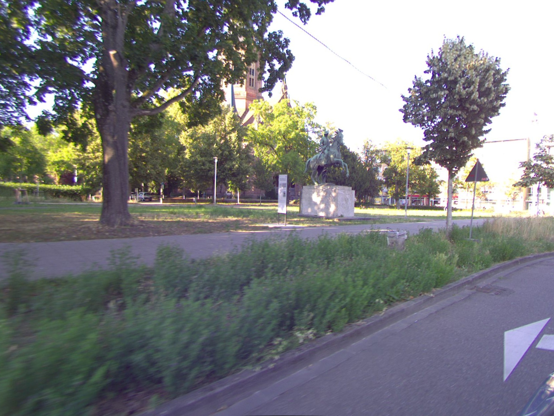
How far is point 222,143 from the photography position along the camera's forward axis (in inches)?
1609

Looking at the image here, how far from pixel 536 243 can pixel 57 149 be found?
77.8 m

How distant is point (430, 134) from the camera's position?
11795 millimetres

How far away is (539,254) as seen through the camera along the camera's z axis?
1006cm

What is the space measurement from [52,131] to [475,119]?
17263 mm

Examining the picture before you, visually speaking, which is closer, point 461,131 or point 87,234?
point 87,234

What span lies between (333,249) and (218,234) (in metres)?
4.57

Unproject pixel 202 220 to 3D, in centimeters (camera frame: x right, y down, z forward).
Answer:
(-310, 49, 1439)

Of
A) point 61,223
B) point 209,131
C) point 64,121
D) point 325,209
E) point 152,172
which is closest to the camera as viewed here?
point 61,223

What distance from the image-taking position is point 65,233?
896 cm

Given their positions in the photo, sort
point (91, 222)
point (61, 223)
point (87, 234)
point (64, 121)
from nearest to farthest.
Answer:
point (87, 234) → point (61, 223) → point (91, 222) → point (64, 121)

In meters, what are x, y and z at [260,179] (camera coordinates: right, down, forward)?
(-2.24, -3.78, 47.98)

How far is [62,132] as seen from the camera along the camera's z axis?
15893 millimetres

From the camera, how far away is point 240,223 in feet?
44.1

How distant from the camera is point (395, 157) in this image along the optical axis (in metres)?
69.3

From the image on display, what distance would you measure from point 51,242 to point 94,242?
861 millimetres

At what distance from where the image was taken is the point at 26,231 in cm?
927

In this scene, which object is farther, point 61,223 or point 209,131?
point 209,131

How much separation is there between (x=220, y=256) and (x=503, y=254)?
717cm

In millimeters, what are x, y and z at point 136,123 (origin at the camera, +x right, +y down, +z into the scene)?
(-7263, -4218, 17956)

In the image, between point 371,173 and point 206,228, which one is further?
point 371,173

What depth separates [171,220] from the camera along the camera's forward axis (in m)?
13.7

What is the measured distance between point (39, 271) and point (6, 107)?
39.6 ft
